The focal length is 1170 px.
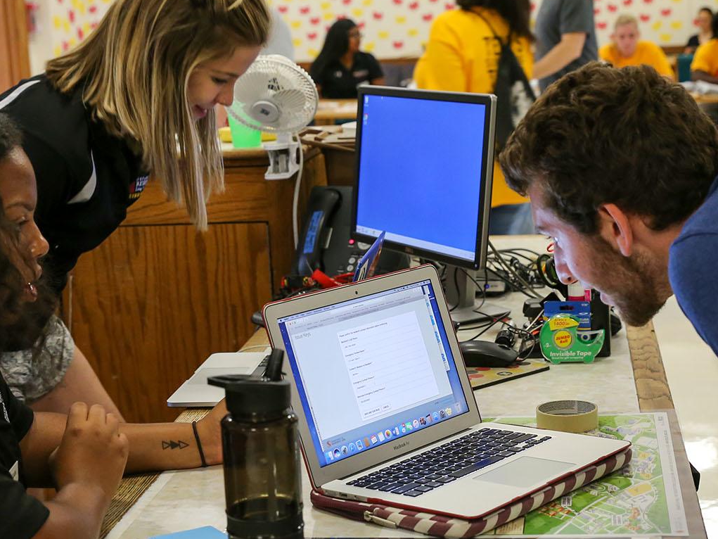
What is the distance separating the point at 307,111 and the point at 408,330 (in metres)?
1.28

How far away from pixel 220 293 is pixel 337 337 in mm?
1403

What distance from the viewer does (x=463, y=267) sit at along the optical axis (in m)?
2.27

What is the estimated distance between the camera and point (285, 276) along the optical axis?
2.93 m

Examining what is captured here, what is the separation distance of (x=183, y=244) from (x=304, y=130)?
0.69m

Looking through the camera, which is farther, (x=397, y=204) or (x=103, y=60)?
(x=397, y=204)

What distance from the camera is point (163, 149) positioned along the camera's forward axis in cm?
208

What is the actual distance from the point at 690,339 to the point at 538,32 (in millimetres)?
1362

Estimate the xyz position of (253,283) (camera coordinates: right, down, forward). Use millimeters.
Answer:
(-263, 36, 2930)

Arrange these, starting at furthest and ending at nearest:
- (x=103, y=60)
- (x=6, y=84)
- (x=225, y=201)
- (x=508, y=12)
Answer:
(x=6, y=84)
(x=508, y=12)
(x=225, y=201)
(x=103, y=60)

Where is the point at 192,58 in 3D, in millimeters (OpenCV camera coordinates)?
(-290, -369, 2058)

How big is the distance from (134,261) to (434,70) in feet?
3.98

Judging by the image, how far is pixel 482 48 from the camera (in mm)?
3642

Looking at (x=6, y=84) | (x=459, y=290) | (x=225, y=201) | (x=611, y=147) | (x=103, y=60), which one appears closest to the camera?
(x=611, y=147)

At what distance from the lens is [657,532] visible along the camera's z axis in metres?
1.30

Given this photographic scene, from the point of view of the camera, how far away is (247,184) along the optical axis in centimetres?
290

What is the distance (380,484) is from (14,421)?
488 mm

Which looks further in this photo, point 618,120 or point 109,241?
point 109,241

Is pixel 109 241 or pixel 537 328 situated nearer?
pixel 537 328

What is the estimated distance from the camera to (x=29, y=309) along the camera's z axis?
1.46 metres

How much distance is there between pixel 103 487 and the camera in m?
1.39

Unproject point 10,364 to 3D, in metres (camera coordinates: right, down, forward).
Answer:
(-0.59, 0.16, 2.00)

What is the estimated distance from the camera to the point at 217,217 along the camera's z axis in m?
2.92
